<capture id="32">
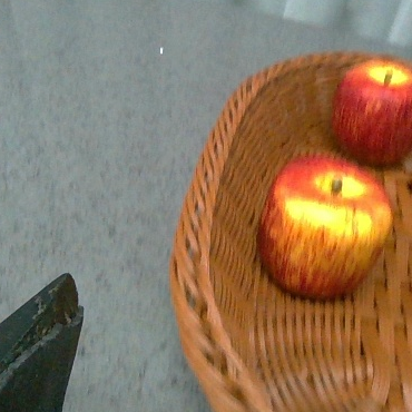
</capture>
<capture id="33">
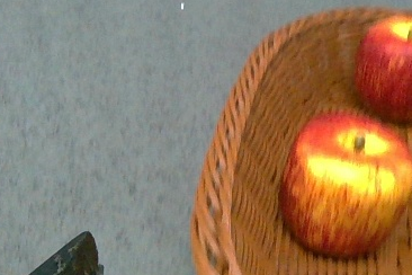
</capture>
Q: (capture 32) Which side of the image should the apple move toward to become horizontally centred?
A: Left
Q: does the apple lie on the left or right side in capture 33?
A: Right
